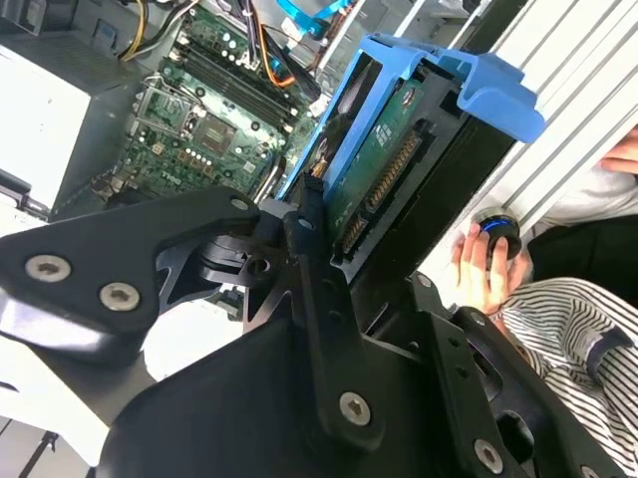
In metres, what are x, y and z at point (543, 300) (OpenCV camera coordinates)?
(0.484, 0.135, 0.837)

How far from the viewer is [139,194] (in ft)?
1.582

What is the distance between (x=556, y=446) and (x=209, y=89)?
0.478m

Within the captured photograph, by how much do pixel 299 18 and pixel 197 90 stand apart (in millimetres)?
229

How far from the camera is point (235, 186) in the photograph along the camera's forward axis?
1.747ft

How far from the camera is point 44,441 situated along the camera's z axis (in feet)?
4.098

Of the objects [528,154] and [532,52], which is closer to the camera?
[532,52]

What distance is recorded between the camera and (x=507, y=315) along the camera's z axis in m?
0.965

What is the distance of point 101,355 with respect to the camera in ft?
0.206

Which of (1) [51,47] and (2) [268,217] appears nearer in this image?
(2) [268,217]

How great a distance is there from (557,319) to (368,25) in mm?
731

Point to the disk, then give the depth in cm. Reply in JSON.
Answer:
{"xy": [399, 160], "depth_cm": 11.2}

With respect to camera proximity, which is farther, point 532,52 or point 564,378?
point 564,378

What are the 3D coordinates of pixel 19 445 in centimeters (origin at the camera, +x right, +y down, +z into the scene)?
(-92.3, 64.7, 121.3)

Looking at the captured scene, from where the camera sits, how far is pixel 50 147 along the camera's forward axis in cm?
36.1

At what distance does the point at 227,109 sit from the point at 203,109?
0.029 metres

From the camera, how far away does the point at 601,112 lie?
49.8cm

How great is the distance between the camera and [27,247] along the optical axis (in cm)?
6.5
